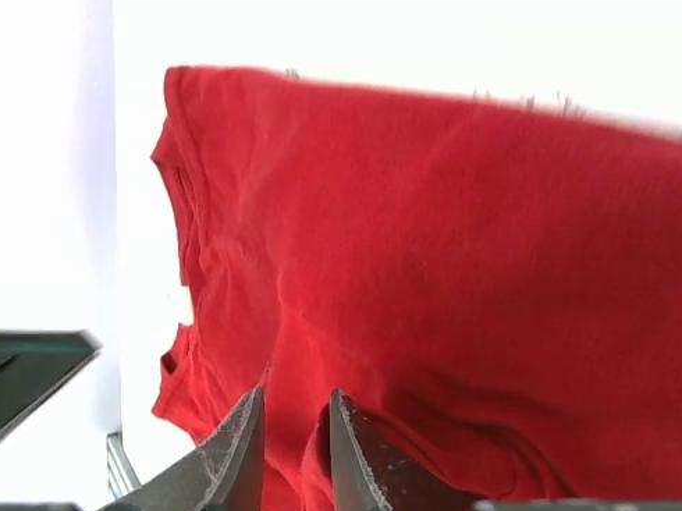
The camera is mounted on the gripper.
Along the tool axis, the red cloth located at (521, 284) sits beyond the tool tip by 0.6 in.
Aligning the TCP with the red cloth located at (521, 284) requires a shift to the right.
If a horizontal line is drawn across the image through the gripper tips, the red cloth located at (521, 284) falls above it.
